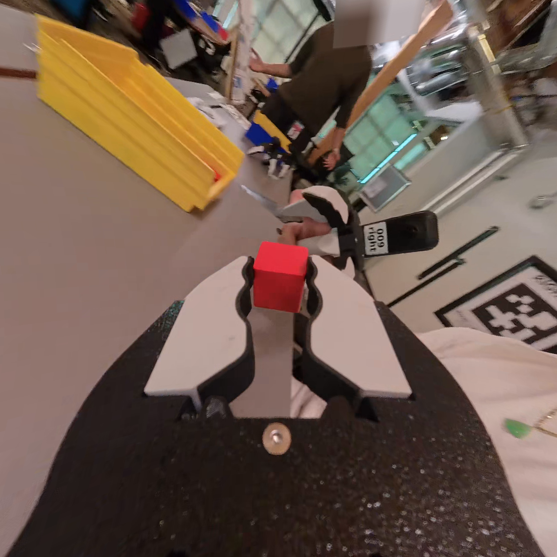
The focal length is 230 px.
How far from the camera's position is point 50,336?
20.4cm

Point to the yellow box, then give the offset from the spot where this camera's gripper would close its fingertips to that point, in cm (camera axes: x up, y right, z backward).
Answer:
[126, 120], offset (23.0, -23.2, -21.4)

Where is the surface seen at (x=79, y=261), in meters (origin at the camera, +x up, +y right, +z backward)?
(0.019, -0.220, -0.259)

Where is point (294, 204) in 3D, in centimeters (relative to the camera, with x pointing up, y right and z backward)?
(7.5, 1.7, -23.8)

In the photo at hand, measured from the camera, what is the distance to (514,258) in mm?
2451

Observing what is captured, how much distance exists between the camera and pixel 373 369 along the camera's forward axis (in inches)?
2.64

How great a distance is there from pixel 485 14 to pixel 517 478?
402.9 centimetres

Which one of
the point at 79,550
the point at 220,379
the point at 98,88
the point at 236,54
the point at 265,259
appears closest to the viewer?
the point at 79,550

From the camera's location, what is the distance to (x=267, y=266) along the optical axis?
0.13 meters

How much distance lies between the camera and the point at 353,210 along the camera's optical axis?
28.7 centimetres

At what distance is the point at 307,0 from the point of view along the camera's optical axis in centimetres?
482.4

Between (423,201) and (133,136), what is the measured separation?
14.258ft

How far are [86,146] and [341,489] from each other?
0.51 metres

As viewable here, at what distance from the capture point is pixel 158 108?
507 mm

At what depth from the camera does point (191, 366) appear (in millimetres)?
68

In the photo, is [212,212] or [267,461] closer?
[267,461]

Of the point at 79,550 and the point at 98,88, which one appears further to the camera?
the point at 98,88

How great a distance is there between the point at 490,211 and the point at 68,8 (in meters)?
5.01
